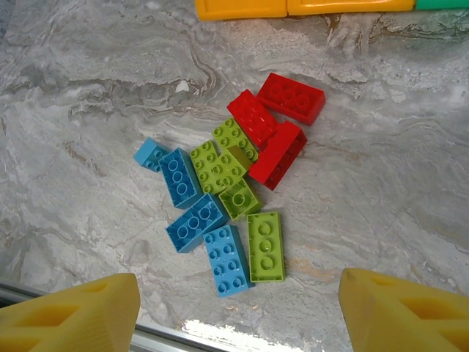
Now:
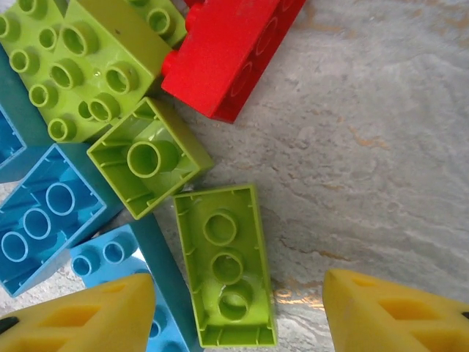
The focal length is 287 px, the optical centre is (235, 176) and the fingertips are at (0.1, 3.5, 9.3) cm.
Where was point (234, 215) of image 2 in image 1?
[269, 224]
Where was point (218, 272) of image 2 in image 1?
[261, 248]
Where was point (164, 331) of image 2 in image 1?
[237, 270]
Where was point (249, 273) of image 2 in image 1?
[274, 250]
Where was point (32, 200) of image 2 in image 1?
[192, 214]
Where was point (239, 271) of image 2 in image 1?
[270, 248]
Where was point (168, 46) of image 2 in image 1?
[251, 162]
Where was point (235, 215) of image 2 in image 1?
[270, 224]
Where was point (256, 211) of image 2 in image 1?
[278, 221]
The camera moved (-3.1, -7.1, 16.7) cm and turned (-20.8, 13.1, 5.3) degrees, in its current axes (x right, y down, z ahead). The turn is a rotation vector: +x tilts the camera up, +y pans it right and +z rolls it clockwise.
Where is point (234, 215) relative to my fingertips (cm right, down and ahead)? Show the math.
Same point in image 1: (269, 224)
Lens distortion: small
Without the rotation = (269, 224) rotated by (20.8, -13.1, -5.3) degrees = (202, 118)
Shift in y = 118 − 215 = -97 px
Pixels from centre = 118 − 176 = -58 px
Depth = (focal length × move down − pixels from centre × move ahead) / shift = (287 × (-7.1) − (-58) × 16.7) / (-97) = (-2037.7 − (-968.6)) / (-97) = -1069.1 / (-97) = 11.0 cm
Right of the camera = (x − centre x) × depth / focal length = (234 − 235) × 11.0 / 287 = 0.0 cm
Down from the camera = (y − centre y) × depth / focal length = (215 − 176) × 11.0 / 287 = 1.5 cm
Offset = (right, down, depth) − fingertips = (0.0, 1.5, 11.0) − (0.1, 3.5, 9.3) = (-0.1, -2.0, 1.7) cm
Would the fingertips close on that exact spot? no
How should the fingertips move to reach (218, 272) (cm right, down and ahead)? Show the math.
Same point in image 1: (261, 248)
Lens distortion: small
Without the rotation = (261, 248) rotated by (20.8, -13.1, -5.3) degrees = (196, 142)
Shift in y = 142 − 272 = -130 px
Pixels from centre = 142 − 176 = -34 px
Depth = (focal length × move down − pixels from centre × move ahead) / shift = (287 × (-7.1) − (-34) × 16.7) / (-130) = (-2037.7 − (-567.8)) / (-130) = -1469.9 / (-130) = 11.3 cm
Right of the camera = (x − centre x) × depth / focal length = (218 − 235) × 11.3 / 287 = -0.7 cm
Down from the camera = (y − centre y) × depth / focal length = (272 − 176) × 11.3 / 287 = 3.8 cm
Offset = (right, down, depth) − fingertips = (-0.7, 3.8, 11.3) − (0.1, 3.5, 9.3) = (-0.8, 0.3, 2.0) cm
Would the fingertips close on that exact spot? no
